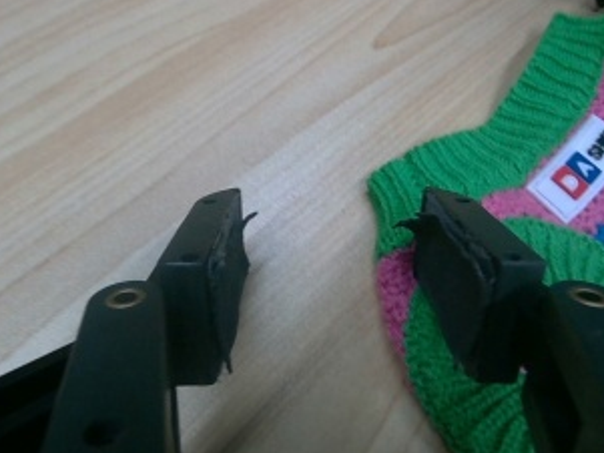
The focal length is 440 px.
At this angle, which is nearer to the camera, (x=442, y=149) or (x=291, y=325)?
(x=291, y=325)

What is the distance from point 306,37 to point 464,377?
117mm

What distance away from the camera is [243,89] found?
0.448 feet

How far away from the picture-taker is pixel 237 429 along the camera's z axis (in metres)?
0.09

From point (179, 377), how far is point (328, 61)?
0.360 ft

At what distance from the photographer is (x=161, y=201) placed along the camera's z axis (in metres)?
0.12

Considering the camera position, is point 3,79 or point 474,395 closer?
point 474,395

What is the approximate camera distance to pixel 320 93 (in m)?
0.14

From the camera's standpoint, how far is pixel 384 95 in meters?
0.14

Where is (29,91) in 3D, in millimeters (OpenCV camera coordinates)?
(-83, -41, 131)

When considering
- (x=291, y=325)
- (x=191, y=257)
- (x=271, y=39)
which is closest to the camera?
(x=191, y=257)

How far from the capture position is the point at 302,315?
0.347 feet

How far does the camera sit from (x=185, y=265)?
2.84 inches

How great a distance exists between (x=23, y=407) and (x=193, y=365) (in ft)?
0.08

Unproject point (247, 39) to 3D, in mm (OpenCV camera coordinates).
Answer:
(-18, -63, 146)

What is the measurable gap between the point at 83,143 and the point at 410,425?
0.11m

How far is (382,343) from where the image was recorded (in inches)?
4.10

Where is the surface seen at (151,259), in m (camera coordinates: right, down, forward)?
(-0.038, 0.008, 0.110)

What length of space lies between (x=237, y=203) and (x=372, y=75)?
2.85 inches

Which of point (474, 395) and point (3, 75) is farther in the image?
point (3, 75)

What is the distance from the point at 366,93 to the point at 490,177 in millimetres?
47

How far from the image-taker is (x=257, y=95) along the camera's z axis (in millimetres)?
136

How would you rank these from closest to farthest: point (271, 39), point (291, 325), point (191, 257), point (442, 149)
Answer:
point (191, 257) < point (291, 325) < point (442, 149) < point (271, 39)
